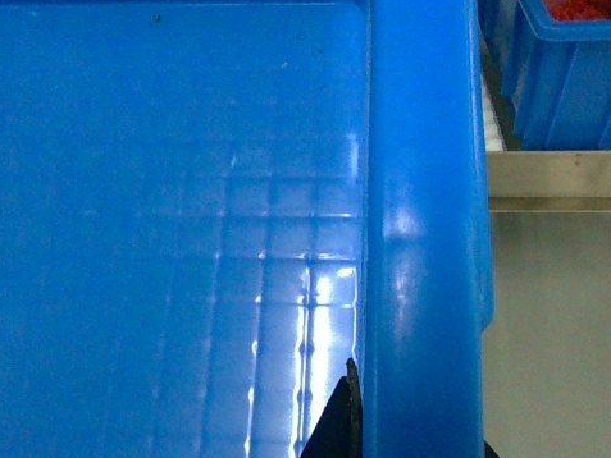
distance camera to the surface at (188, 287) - 9.5 in.
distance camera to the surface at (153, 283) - 9.5 in.
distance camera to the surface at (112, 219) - 9.7 in.
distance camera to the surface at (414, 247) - 2.8 in.
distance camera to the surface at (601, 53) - 22.2 in.
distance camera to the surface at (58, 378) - 9.1 in.
